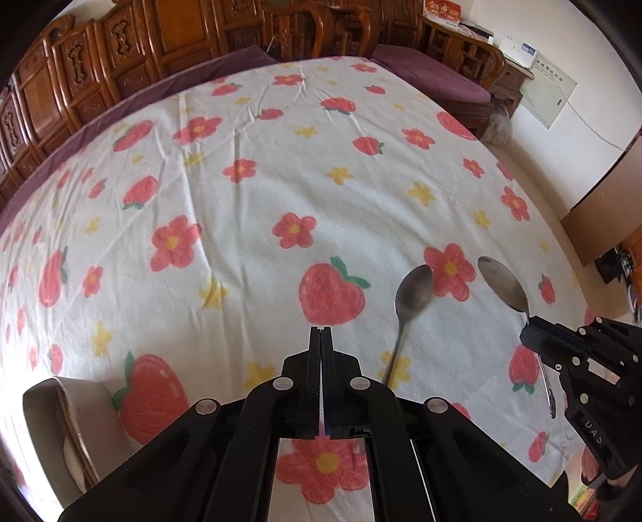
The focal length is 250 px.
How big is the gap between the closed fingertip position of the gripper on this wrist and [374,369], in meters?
0.058

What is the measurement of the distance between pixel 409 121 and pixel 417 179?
0.124 m

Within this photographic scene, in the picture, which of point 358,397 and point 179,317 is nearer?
point 358,397

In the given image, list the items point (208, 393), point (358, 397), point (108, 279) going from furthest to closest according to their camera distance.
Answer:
point (108, 279), point (208, 393), point (358, 397)

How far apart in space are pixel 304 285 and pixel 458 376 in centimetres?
14.1

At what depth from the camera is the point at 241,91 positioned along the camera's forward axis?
29.9cm

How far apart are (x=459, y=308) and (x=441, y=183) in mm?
139

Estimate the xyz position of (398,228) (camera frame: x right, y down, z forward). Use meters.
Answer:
(0.068, -0.039, 0.206)

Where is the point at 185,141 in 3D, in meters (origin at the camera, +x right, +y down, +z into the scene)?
(-0.172, -0.167, 0.246)

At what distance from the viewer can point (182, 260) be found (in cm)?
18.4

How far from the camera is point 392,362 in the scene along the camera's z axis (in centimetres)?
16.3

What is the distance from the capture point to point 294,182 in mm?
220

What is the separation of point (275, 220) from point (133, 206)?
0.550 ft

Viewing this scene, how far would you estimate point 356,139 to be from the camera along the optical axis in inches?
9.94

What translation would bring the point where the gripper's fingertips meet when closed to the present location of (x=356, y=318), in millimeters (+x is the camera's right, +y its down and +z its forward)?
(26, -3, 44)

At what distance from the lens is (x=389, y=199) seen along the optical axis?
0.718 feet

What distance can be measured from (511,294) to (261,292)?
0.177 metres

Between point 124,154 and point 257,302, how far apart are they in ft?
1.029

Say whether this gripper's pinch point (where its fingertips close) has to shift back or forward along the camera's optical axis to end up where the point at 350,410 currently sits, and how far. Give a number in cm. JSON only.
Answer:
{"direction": "back", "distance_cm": 6.0}

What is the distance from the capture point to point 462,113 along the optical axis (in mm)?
670

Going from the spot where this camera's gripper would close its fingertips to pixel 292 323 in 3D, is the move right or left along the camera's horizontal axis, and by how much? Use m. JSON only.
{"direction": "left", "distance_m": 0.019}

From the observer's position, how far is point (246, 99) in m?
0.287

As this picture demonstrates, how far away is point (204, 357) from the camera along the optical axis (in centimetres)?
15.6

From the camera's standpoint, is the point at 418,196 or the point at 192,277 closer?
the point at 192,277

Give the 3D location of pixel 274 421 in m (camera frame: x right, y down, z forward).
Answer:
(-0.014, 0.043, 0.062)

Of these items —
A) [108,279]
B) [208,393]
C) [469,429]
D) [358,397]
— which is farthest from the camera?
[108,279]

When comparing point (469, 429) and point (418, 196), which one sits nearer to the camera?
point (469, 429)
